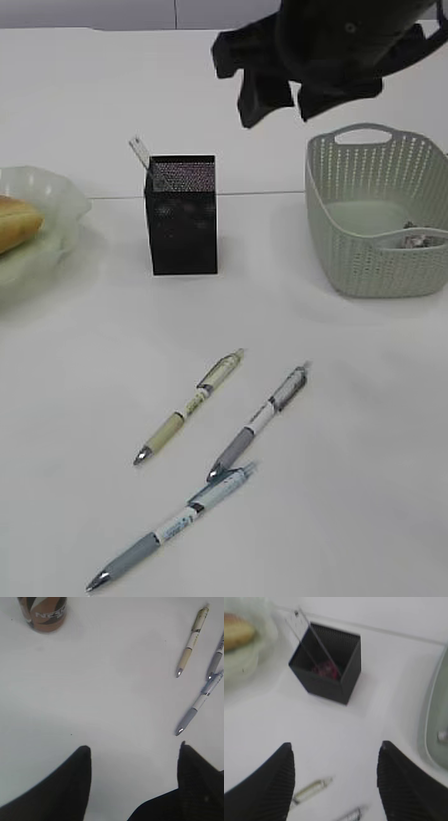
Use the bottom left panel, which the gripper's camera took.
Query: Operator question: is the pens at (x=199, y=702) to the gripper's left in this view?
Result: No
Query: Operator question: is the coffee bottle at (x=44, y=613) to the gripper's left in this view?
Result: Yes
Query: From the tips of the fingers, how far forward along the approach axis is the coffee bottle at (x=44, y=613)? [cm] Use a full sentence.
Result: In the pointing direction, the distance still to close between the jaws and the coffee bottle at (x=44, y=613) is 19.0 cm.
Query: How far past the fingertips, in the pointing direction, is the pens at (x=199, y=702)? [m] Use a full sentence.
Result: Measured along the approach axis, the fingertips are short of the pens at (x=199, y=702) by 0.273 m.
